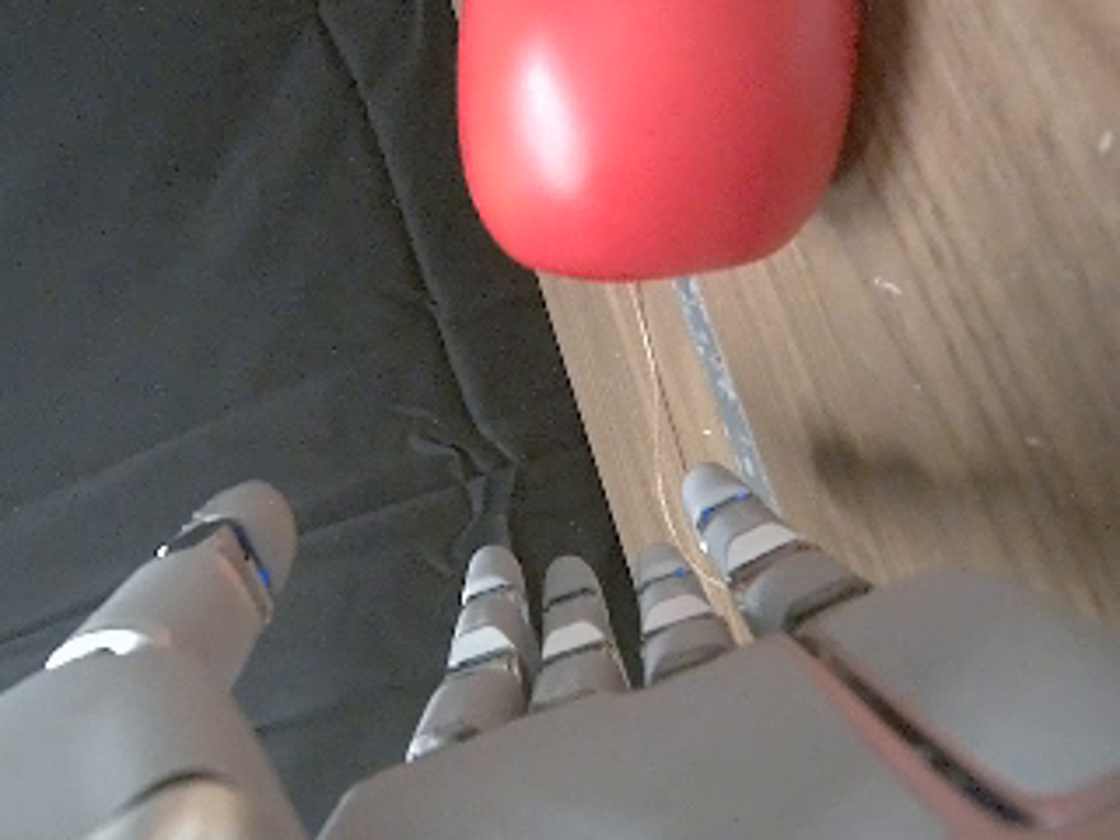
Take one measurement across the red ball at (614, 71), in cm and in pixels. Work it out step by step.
Physical span ≈ 6.7 cm
Edges: (460, 71), (852, 71)
Span in pixels = 852 - 460 = 392 px
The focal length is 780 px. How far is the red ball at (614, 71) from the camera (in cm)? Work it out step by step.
Depth = focal length * physical span / span in pixels = 780 * 6.7 / 392 = 13.3 cm
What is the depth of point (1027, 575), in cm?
14.0
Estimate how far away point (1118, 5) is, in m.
0.10
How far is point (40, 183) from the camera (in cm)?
62.5
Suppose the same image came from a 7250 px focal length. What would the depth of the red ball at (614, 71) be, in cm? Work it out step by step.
Depth = focal length * physical span / span in pixels = 7250 * 6.7 / 392 = 123.9 cm
